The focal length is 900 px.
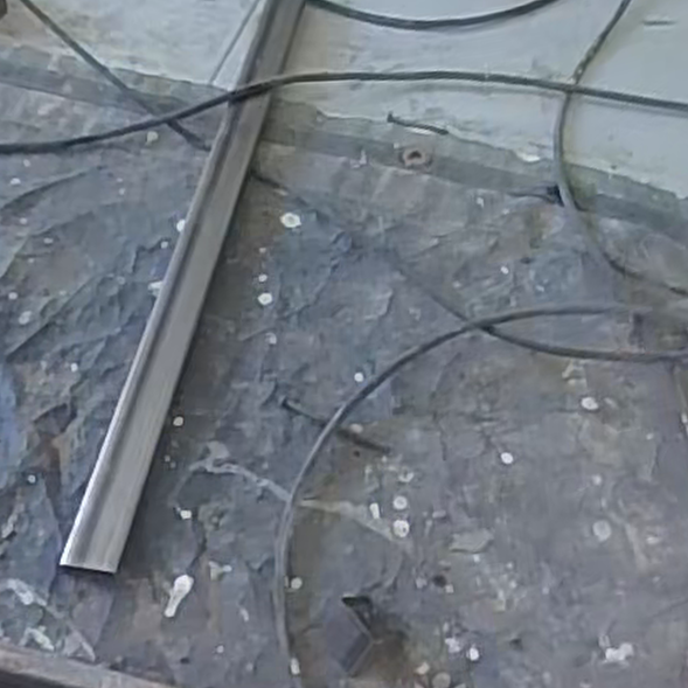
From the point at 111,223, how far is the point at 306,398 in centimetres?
22.5

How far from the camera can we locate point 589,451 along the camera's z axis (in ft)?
1.892

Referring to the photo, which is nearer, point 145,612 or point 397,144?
point 145,612

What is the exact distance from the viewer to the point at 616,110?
769mm

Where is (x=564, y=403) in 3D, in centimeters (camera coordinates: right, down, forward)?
(14.8, 4.0, 59.6)

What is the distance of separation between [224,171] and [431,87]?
202mm

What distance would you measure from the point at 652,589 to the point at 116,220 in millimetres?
470

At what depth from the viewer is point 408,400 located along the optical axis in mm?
604

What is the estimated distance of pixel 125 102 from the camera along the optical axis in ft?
2.557

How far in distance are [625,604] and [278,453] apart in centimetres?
23.1

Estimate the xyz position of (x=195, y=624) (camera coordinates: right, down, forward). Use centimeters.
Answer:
(-8.4, 16.1, 52.1)

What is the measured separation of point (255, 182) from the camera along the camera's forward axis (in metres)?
0.722

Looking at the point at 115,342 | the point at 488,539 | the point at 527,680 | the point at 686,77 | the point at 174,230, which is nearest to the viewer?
the point at 527,680

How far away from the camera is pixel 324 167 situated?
2.423ft

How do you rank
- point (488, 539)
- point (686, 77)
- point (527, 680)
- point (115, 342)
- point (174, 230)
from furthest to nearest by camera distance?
point (686, 77) > point (174, 230) > point (115, 342) > point (488, 539) > point (527, 680)

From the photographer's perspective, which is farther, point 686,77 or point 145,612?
point 686,77

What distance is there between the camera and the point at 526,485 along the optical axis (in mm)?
564

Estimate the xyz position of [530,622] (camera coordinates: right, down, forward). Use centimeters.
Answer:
(10.8, 16.0, 51.3)

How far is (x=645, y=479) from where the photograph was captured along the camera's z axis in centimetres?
56.4

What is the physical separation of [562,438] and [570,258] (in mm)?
156

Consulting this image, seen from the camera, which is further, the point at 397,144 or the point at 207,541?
the point at 397,144

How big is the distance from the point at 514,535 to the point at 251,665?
0.172 meters

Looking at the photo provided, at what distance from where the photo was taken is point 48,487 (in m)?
0.573
